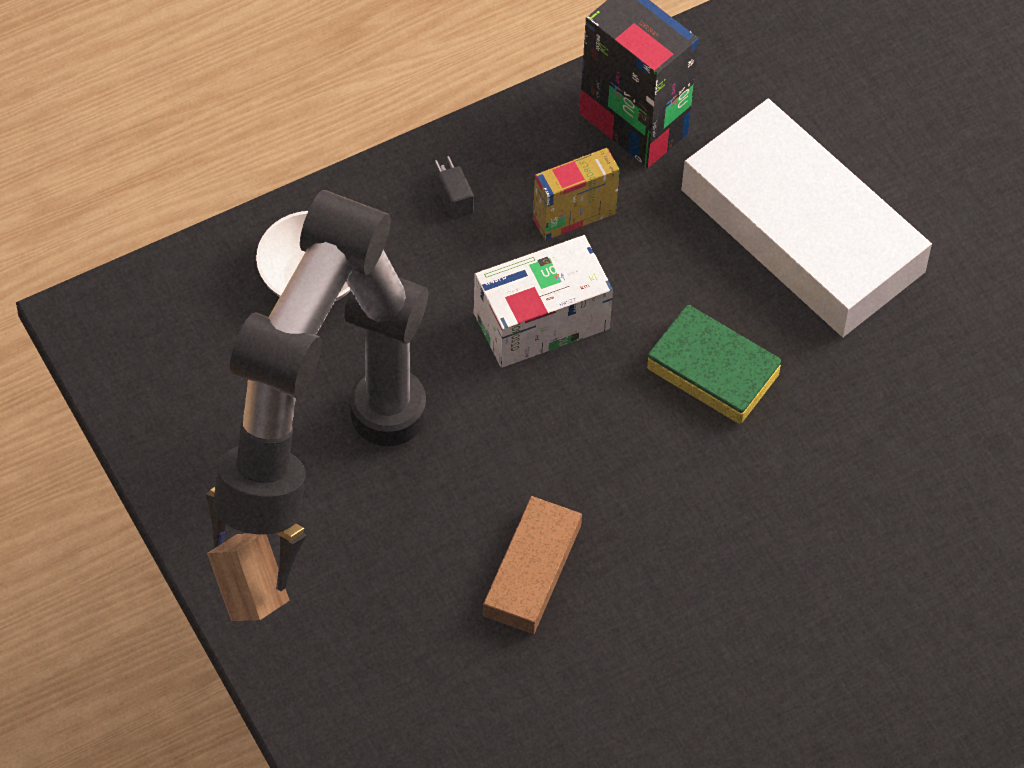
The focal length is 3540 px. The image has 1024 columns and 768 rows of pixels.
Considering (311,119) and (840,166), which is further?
(311,119)

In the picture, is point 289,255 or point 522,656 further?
point 289,255

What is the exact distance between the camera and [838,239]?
10.996 ft

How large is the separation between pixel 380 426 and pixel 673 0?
1.568 m

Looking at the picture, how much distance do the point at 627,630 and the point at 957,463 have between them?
14.05 inches

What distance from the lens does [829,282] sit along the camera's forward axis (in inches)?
130.98

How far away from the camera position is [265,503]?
2924 millimetres

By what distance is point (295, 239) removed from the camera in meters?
3.386

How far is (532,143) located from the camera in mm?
3463

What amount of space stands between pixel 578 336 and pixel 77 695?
1.075 m

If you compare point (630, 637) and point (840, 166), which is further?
point (840, 166)

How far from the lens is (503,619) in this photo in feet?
10.457

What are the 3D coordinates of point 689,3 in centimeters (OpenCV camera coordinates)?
(23.5, -50.4, 468.6)

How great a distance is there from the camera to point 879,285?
131.03 inches

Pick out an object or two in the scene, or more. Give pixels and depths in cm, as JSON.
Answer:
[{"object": "block", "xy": [247, 576], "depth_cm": 298.7}]

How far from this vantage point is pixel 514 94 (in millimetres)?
3492

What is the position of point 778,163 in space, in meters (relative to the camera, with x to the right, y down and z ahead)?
(0.256, -0.212, 3.394)

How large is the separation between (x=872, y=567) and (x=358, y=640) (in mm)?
474
